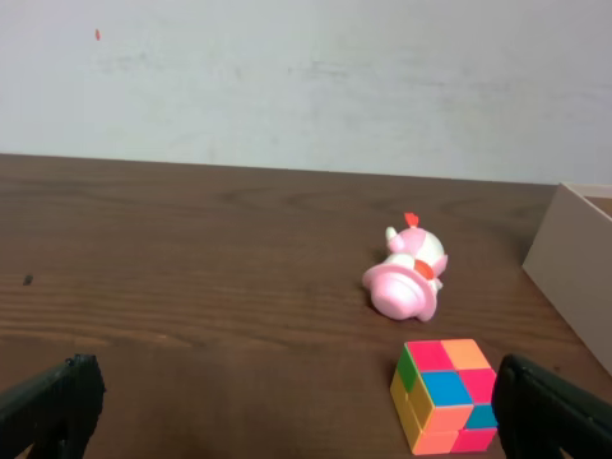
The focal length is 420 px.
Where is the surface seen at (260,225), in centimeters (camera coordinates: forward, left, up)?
(47.4, 5.2, 0.5)

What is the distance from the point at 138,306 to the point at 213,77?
332 mm

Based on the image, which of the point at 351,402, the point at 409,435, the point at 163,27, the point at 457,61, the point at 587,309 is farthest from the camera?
the point at 457,61

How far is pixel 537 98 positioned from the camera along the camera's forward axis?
1.934ft

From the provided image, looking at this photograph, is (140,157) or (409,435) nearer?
(409,435)

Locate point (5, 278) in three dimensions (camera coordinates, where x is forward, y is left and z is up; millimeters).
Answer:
(354, 266, -44)

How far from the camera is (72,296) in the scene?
345mm

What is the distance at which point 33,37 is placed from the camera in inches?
19.67

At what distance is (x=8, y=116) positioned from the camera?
54.4 centimetres

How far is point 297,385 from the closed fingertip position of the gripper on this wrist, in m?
0.214

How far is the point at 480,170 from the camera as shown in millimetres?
642

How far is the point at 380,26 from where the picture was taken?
52.5cm

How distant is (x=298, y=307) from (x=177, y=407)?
132 mm

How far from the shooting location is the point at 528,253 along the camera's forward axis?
1.460 ft

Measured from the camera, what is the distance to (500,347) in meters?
0.349

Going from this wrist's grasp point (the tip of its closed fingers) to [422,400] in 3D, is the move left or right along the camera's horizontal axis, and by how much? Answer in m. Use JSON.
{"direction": "right", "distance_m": 0.073}

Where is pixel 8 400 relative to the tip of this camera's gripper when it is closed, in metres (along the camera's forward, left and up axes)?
(-0.027, 0.047, 0.005)

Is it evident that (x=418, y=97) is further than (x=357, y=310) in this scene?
Yes

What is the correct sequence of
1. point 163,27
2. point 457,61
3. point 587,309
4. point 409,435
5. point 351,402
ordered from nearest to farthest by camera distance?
point 409,435
point 351,402
point 587,309
point 163,27
point 457,61

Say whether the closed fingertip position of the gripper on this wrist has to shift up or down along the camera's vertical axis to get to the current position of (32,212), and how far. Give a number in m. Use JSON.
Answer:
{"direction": "up", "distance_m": 0.053}

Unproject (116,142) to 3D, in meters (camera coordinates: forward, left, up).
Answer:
(0.575, 0.268, 0.123)

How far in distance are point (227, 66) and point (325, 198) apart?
0.701 ft

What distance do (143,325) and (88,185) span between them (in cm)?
27.2

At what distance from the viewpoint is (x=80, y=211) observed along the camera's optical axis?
0.461 metres

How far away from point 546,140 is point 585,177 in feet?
0.347

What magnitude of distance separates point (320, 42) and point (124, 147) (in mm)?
307

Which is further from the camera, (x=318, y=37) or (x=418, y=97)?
(x=418, y=97)
